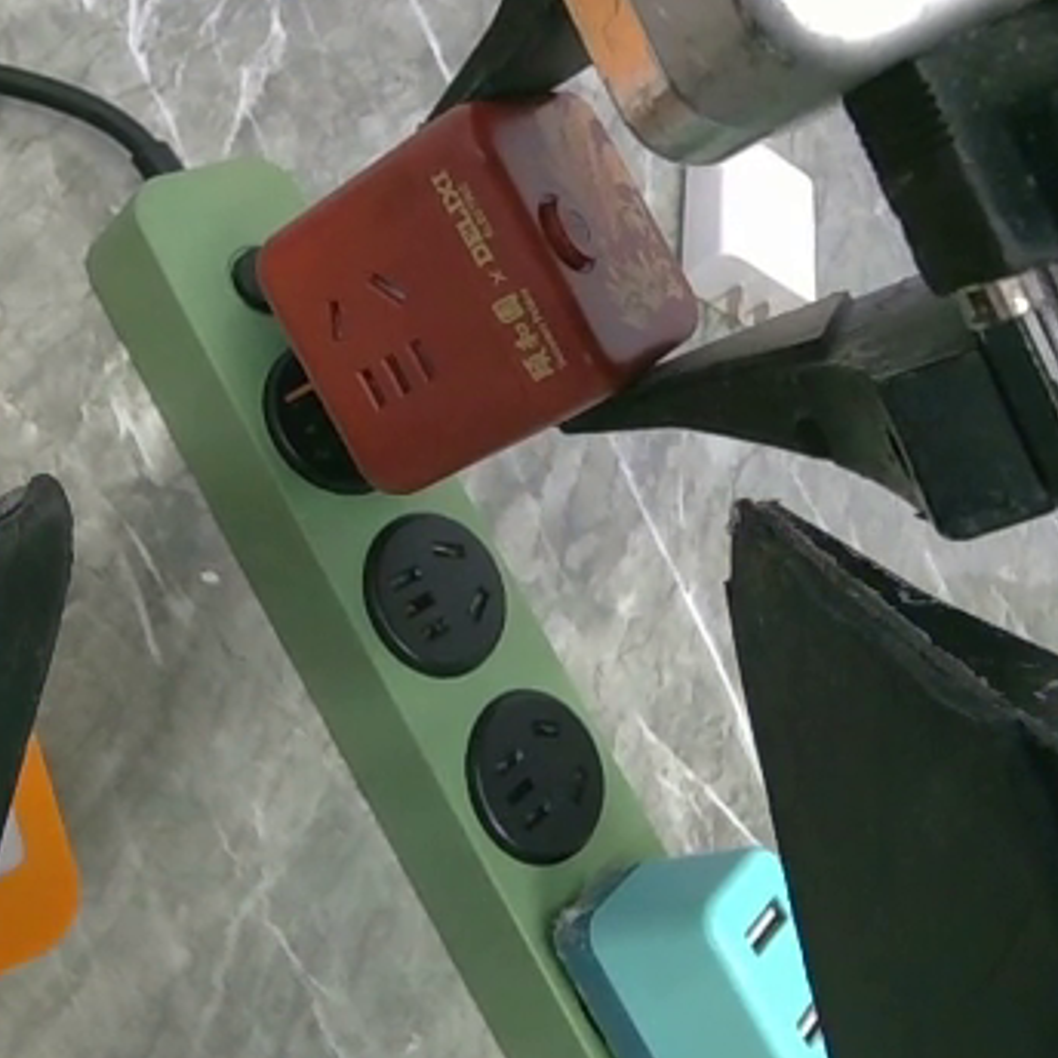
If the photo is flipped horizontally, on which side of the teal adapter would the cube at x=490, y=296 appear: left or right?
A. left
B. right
B
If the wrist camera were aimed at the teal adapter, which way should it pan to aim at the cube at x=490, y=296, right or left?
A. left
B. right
A
